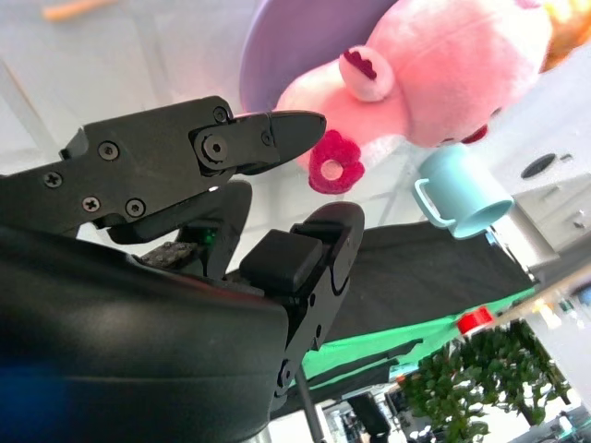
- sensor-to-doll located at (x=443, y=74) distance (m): 0.20
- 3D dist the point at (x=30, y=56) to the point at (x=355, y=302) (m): 0.75
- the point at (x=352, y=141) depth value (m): 0.21
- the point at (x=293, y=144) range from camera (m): 0.11
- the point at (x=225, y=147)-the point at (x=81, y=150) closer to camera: point at (x=81, y=150)
